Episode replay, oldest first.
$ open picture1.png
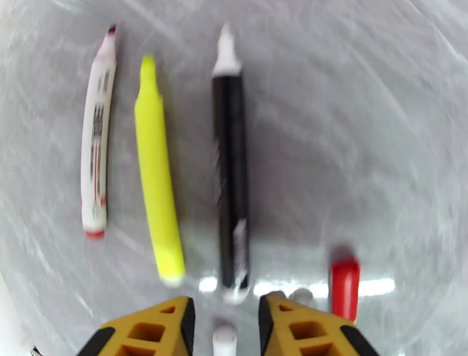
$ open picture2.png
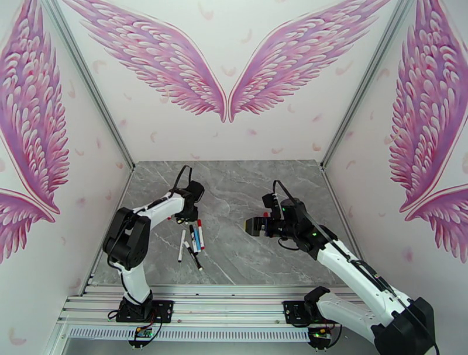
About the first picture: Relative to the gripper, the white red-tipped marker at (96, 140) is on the left.
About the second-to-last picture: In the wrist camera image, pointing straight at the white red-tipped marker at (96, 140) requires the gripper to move up.
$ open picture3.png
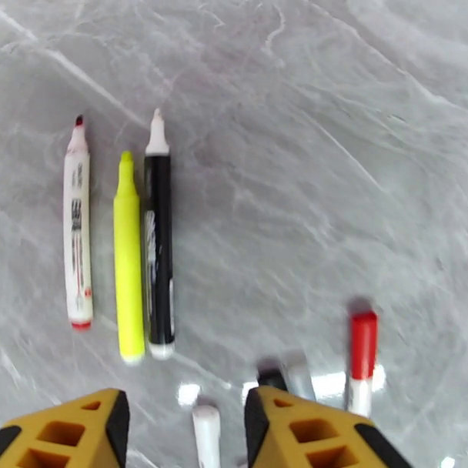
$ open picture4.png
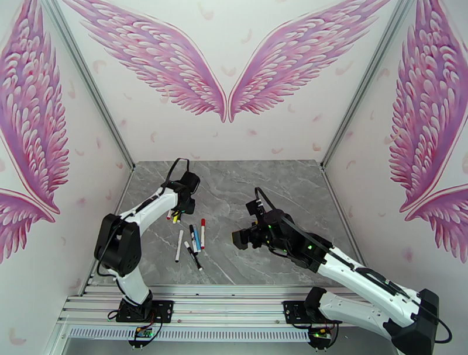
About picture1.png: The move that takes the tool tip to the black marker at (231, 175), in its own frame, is 0.1 cm left, 3.9 cm up and 3.9 cm forward.
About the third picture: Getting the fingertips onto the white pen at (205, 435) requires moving 0.9 cm right, 12.0 cm down and 5.2 cm forward.
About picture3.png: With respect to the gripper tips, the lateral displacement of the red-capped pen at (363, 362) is 9.6 cm right.
